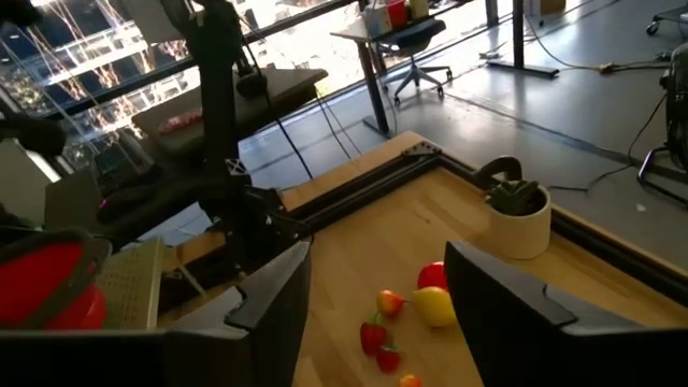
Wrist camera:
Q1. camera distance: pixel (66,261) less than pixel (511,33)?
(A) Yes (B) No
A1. (A)

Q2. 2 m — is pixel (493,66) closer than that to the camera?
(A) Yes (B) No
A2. (B)

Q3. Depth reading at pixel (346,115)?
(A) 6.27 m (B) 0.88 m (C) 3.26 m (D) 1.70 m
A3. (C)

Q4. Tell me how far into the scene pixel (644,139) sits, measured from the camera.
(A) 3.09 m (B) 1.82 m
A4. (B)

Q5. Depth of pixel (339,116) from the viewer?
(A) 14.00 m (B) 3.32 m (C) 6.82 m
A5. (B)

